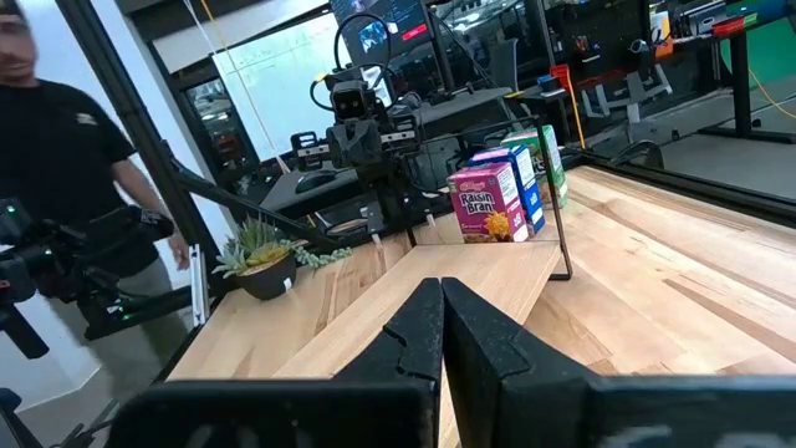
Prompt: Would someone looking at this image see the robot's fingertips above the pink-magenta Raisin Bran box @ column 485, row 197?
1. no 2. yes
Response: 1.

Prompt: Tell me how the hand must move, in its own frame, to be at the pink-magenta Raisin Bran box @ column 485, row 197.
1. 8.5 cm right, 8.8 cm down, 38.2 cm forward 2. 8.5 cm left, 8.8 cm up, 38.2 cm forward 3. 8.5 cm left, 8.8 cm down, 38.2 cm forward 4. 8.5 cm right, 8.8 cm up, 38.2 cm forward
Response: 1.

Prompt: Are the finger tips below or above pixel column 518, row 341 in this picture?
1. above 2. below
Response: 1.

